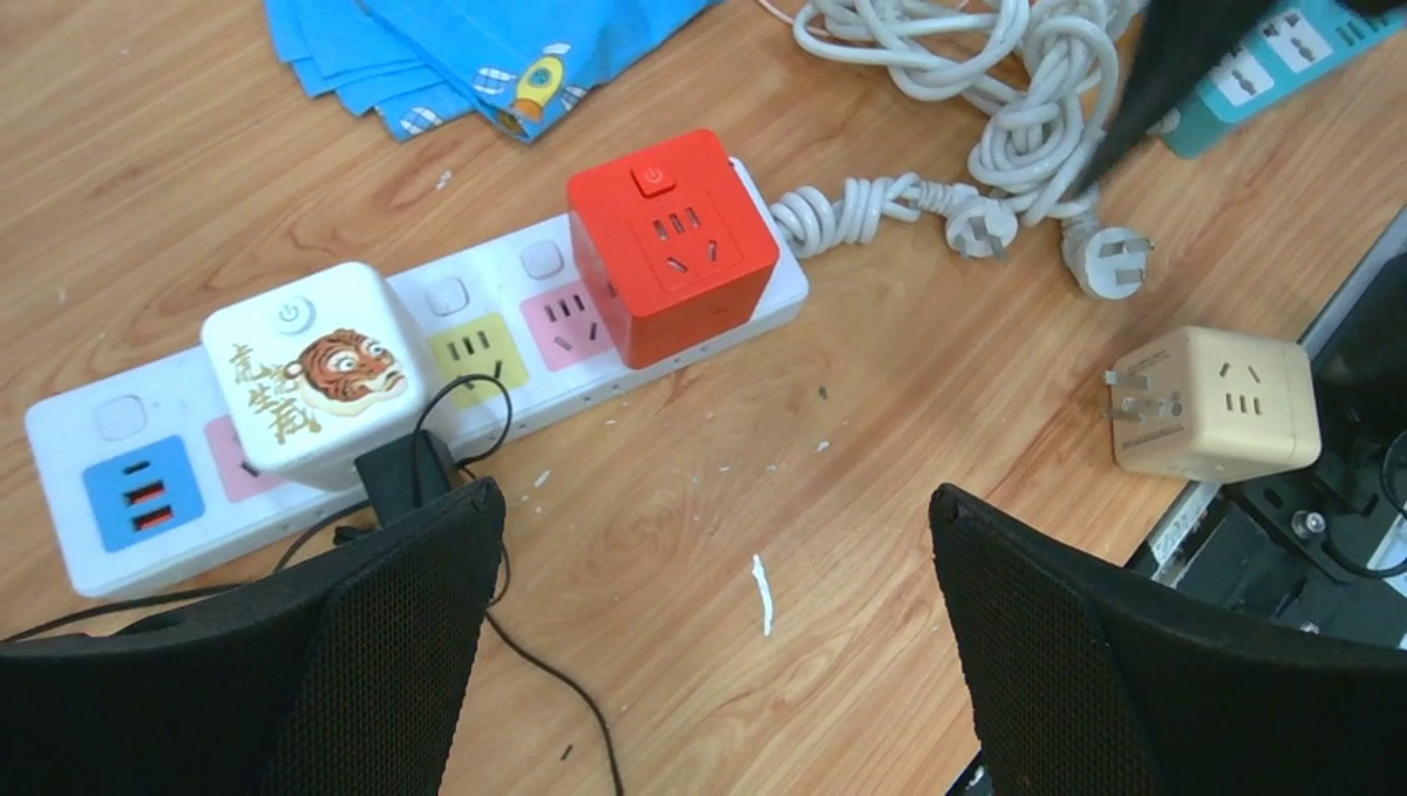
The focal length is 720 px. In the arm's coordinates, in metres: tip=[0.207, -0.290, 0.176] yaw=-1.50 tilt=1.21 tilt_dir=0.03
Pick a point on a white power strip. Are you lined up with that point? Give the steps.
White power strip: at (143, 422)
Going straight down, the gripper lands at: (671, 574)
Error right in the picture ≈ -0.201 m
Error up in the picture ≈ 0.045 m
Picture right, in the arm's axes = (cos(yaw), sin(yaw)) = (cos(-1.50), sin(-1.50)) = (0.071, -0.997)
Picture up, in the arm's axes = (-sin(yaw), cos(yaw)) = (0.997, 0.071)
Move = error right × picture right + error up × picture up = -0.201 × (0.071, -0.997) + 0.045 × (0.997, 0.071) = (0.031, 0.204) m
Target = tip + move = (0.207, -0.290) + (0.031, 0.204) = (0.238, -0.086) m
Distance to move = √(0.031² + 0.204²) = 0.206 m
Lined up (within 0.02 m)? 0.206 ≥ 0.02, so no
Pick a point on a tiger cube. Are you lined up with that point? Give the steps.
Tiger cube: at (314, 349)
Going straight down, the gripper lands at: (671, 574)
Error right in the picture ≈ -0.118 m
Error up in the picture ≈ 0.056 m
Picture right, in the arm's axes = (cos(yaw), sin(yaw)) = (cos(-1.50), sin(-1.50)) = (0.071, -0.997)
Picture up, in the arm's axes = (-sin(yaw), cos(yaw)) = (0.997, 0.071)
Move = error right × picture right + error up × picture up = -0.118 × (0.071, -0.997) + 0.056 × (0.997, 0.071) = (0.047, 0.122) m
Target = tip + move = (0.207, -0.290) + (0.047, 0.122) = (0.254, -0.168) m
Distance to move = √(0.047² + 0.122²) = 0.131 m
Lined up (within 0.02 m)? 0.131 ≥ 0.02, so no
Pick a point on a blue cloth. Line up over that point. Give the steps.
Blue cloth: at (525, 53)
Going straight down, the gripper lands at: (671, 574)
Error right in the picture ≈ -0.082 m
Error up in the picture ≈ 0.242 m
Picture right, in the arm's axes = (cos(yaw), sin(yaw)) = (cos(-1.50), sin(-1.50)) = (0.071, -0.997)
Picture up, in the arm's axes = (-sin(yaw), cos(yaw)) = (0.997, 0.071)
Move = error right × picture right + error up × picture up = -0.082 × (0.071, -0.997) + 0.242 × (0.997, 0.071) = (0.235, 0.099) m
Target = tip + move = (0.207, -0.290) + (0.235, 0.099) = (0.442, -0.191) m
Distance to move = √(0.235² + 0.099²) = 0.255 m
Lined up already (within 0.02 m)? 0.255 ≥ 0.02, so no
